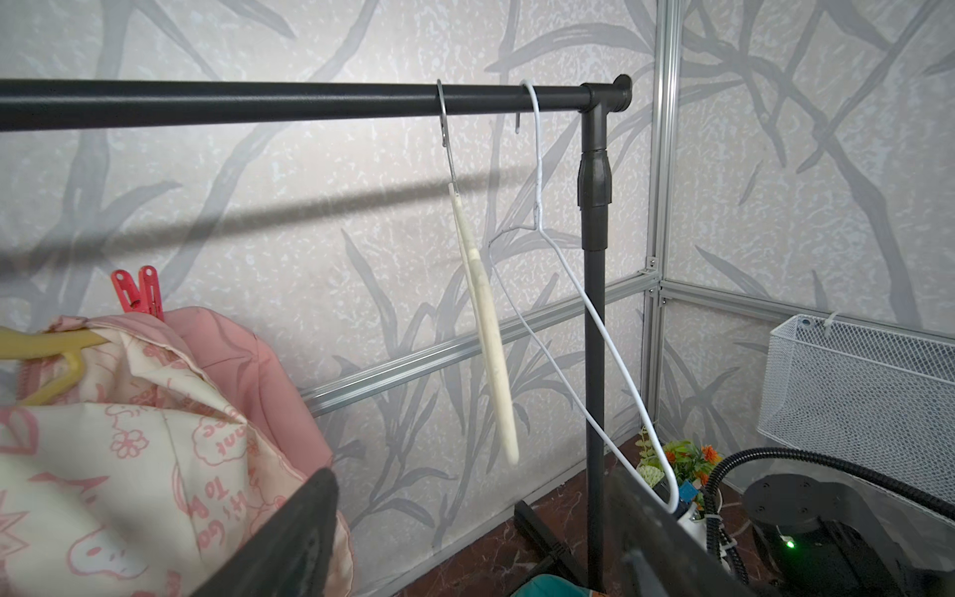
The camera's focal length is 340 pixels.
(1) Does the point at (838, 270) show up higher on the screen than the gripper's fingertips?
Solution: yes
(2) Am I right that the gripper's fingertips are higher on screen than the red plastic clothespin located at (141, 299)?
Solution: no
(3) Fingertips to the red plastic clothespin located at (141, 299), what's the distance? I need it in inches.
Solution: 12.5 in
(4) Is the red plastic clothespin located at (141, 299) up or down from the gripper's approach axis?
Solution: down
